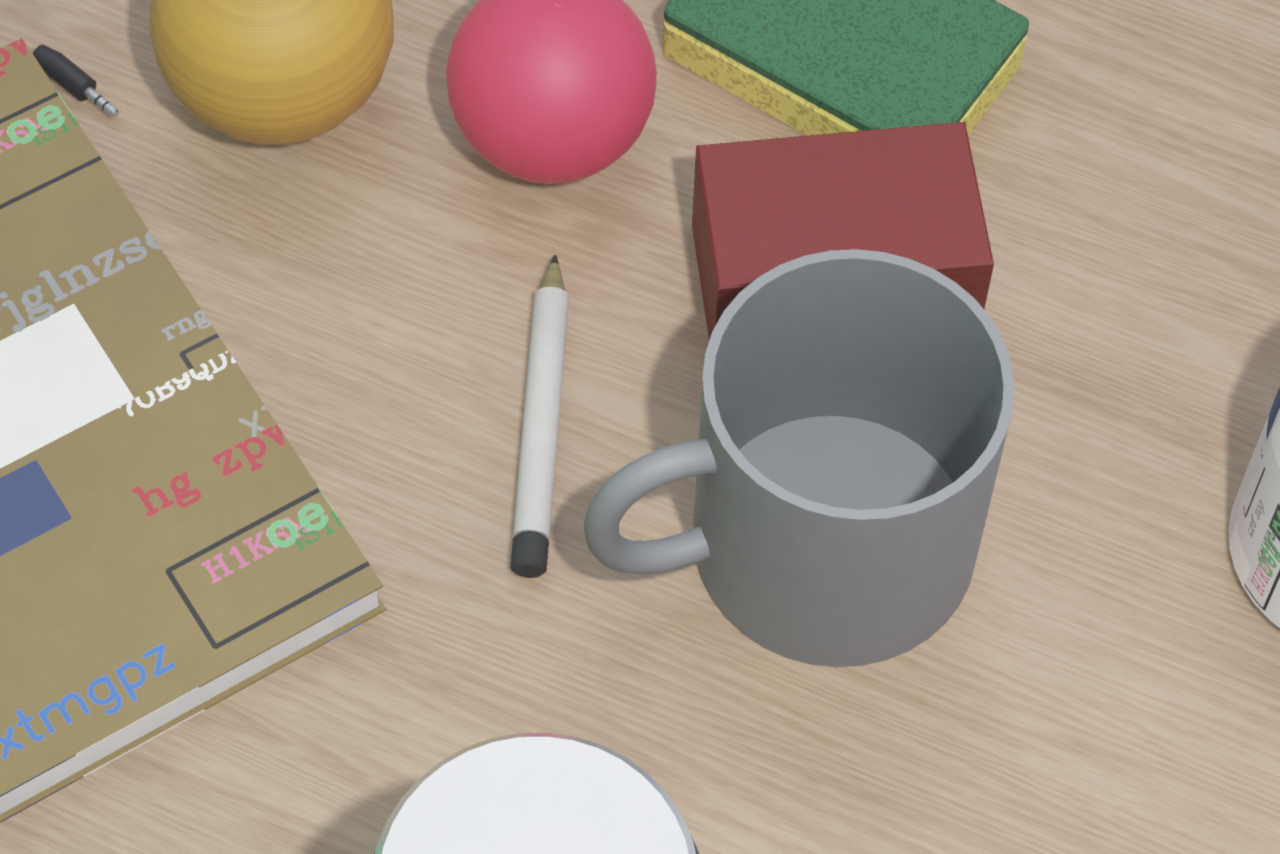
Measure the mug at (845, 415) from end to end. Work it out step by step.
Actual size: about 12.4 cm
Opposite edges: (737, 627), (923, 265)
Size in the image = sqrt((923 - 737)^2 + (627 - 265)^2) = 407 px
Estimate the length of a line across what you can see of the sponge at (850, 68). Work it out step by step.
Actual size: about 10.9 cm
Opposite edges: (687, 68), (1019, 68)
Size in the image = 1019 - 687 = 332 px
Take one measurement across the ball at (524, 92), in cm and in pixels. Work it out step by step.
Actual size: about 6.4 cm
Opposite edges: (448, 92), (654, 92)
Size in the image = 654 - 448 = 206 px
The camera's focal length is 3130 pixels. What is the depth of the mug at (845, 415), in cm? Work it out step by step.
Depth = focal length * actual size / size in the image = 3130 * 12.4 / 407 = 95.4 cm
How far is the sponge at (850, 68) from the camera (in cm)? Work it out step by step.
Depth = focal length * actual size / size in the image = 3130 * 10.9 / 332 = 102.8 cm
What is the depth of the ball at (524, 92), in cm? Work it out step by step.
Depth = focal length * actual size / size in the image = 3130 * 6.4 / 206 = 97.2 cm
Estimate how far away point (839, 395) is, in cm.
95.5
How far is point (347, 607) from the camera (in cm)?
92.4
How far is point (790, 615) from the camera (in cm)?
90.5
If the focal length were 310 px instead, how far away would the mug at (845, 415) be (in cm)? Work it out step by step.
Depth = focal length * actual size / size in the image = 310 * 12.4 / 407 = 9.4 cm
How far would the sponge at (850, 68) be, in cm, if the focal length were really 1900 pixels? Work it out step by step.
Depth = focal length * actual size / size in the image = 1900 * 10.9 / 332 = 62.4 cm
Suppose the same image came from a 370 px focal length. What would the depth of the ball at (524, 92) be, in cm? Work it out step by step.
Depth = focal length * actual size / size in the image = 370 * 6.4 / 206 = 11.5 cm
